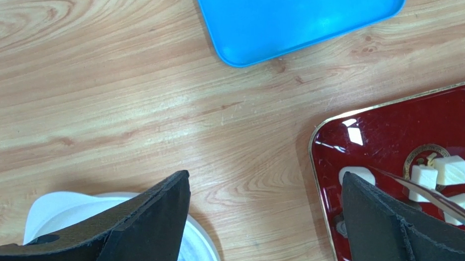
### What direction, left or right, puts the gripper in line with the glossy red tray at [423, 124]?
Should be right.

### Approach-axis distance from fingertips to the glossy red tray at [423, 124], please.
Roughly 141 millimetres.

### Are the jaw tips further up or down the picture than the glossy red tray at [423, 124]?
The jaw tips are further down in the picture.

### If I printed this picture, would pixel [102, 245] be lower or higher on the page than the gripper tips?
In the picture, pixel [102, 245] appears lower than the gripper tips.

